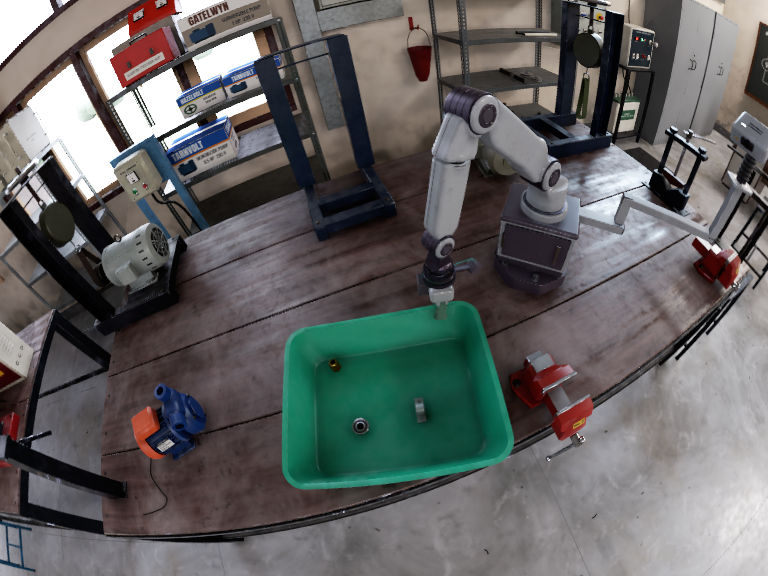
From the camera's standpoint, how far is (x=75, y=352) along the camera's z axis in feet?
6.88

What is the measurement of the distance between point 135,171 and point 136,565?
218.9cm

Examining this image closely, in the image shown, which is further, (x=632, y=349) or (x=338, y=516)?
(x=338, y=516)

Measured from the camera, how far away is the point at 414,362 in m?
0.80

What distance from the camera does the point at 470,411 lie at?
0.70 metres

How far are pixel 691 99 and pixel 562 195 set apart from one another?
13.207 feet

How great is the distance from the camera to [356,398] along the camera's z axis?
0.76 metres

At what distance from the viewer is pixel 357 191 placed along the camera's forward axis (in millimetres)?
1180

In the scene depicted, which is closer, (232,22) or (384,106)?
(232,22)

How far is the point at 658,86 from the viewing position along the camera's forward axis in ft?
7.06

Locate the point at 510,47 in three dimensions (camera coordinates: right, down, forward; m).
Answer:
(0.994, -1.890, 1.996)

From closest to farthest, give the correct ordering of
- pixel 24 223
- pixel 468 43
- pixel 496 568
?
pixel 24 223
pixel 496 568
pixel 468 43

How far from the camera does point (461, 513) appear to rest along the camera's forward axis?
1.17 metres

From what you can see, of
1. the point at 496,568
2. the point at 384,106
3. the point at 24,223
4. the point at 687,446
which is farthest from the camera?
the point at 384,106

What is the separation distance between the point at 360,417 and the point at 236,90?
5.624 feet

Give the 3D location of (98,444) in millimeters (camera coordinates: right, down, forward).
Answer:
(-2012, 1103, 1535)

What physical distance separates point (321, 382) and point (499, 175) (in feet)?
3.23

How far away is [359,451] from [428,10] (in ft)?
8.11

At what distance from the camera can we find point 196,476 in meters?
0.68

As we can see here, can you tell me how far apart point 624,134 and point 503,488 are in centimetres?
347.9

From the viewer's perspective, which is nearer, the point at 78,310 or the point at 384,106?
the point at 384,106

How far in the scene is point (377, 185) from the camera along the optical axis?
118.4 cm

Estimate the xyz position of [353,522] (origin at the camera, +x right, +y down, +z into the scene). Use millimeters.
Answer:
(-135, 1037, 1209)
